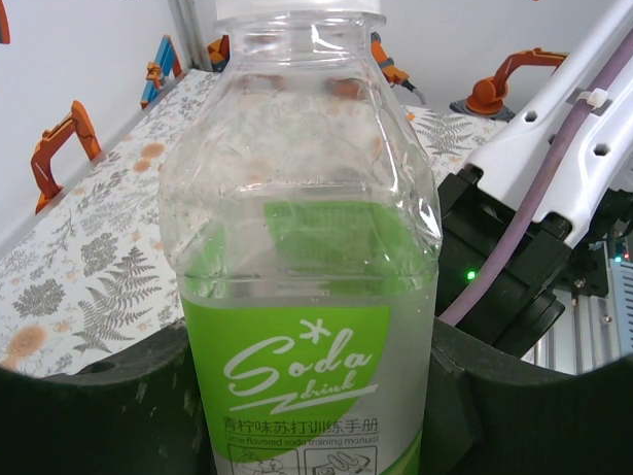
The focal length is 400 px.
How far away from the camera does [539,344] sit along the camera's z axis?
46.5cm

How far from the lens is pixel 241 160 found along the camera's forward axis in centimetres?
7.3

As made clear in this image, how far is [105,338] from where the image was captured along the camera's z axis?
47.9cm

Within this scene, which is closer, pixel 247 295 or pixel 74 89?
pixel 247 295

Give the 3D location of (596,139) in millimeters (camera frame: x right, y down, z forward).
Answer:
(125, -44, 180)

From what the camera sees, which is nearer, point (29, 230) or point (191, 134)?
point (191, 134)

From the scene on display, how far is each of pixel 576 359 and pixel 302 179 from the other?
507 millimetres

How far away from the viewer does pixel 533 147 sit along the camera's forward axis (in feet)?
0.628

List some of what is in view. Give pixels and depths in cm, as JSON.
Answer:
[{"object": "green label", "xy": [285, 354], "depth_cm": 7.3}]

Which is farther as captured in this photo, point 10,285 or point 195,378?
point 10,285

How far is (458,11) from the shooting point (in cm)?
68.8

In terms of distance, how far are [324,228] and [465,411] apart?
39 mm

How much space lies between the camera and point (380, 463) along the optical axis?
3.32 inches

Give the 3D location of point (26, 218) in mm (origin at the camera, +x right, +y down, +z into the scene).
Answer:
(-456, -29, 622)

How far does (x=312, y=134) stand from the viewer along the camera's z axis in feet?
0.242

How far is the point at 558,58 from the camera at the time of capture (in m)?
0.688

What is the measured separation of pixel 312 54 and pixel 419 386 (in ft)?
0.226

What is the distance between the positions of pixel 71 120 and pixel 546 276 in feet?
2.424
